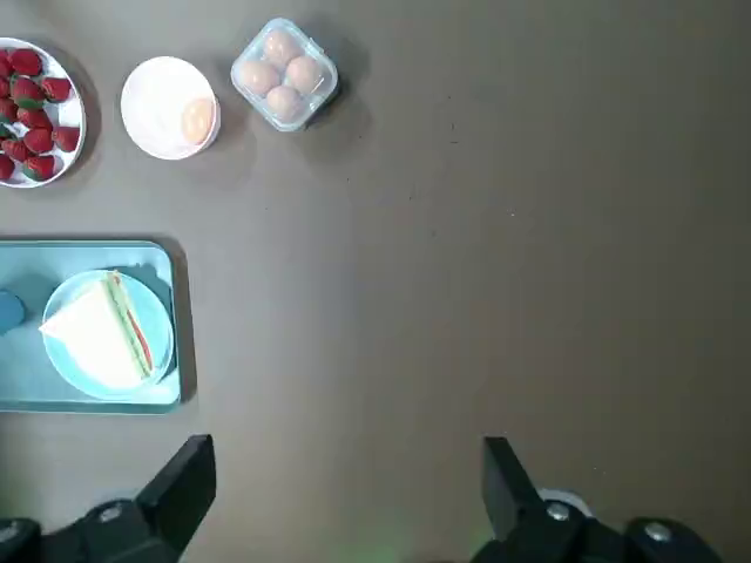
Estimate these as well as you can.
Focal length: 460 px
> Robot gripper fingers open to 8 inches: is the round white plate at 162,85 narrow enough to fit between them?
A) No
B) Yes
B)
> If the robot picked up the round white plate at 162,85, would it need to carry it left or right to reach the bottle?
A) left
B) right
A)
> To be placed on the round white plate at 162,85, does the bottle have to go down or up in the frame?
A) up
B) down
A)
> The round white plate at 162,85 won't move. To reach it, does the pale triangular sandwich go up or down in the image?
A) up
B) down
A)
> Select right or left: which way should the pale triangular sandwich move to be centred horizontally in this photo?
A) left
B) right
B)
